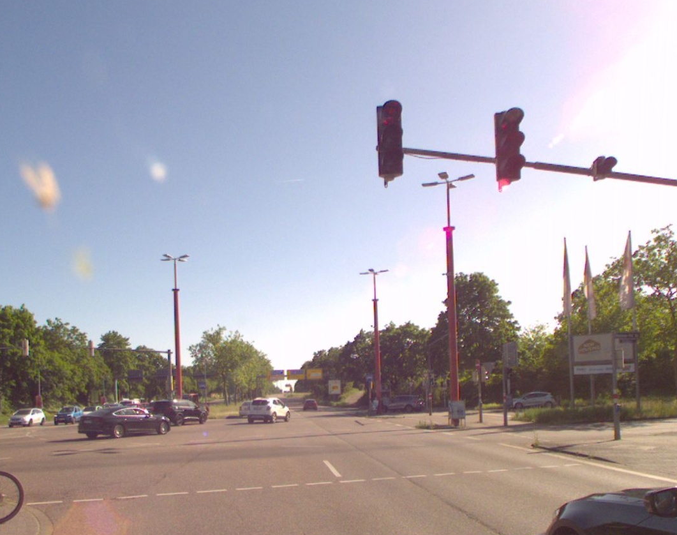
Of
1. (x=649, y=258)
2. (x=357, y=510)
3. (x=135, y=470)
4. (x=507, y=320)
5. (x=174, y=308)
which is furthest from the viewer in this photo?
(x=507, y=320)

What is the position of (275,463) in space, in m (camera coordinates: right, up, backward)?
(-1.56, -4.62, -14.34)

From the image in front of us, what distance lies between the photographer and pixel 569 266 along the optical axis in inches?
1477

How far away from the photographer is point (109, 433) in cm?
2408

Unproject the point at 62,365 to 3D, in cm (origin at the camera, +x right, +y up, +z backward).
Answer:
(-3447, -1158, -7227)

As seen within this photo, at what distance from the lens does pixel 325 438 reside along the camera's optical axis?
2283 centimetres

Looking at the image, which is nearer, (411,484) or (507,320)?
(411,484)

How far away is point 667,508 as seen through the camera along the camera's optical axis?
3.27 m

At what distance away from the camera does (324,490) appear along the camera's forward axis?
1008 cm

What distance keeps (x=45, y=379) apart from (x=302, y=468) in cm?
6705

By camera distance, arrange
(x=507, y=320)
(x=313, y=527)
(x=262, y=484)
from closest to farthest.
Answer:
(x=313, y=527) < (x=262, y=484) < (x=507, y=320)

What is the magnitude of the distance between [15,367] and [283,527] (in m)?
63.8

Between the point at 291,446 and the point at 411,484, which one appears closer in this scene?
the point at 411,484

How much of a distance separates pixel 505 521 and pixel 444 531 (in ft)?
3.60

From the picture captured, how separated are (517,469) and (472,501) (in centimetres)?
451

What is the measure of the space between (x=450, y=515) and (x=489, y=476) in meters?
4.23

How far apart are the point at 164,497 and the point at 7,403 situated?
66744 mm

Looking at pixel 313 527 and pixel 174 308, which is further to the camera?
pixel 174 308

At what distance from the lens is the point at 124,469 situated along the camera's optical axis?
42.9ft

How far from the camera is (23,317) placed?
204 feet

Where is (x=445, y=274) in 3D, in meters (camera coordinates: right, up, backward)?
(5.26, -0.54, -33.65)

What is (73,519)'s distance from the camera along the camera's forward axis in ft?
24.5

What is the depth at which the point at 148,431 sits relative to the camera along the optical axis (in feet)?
85.4
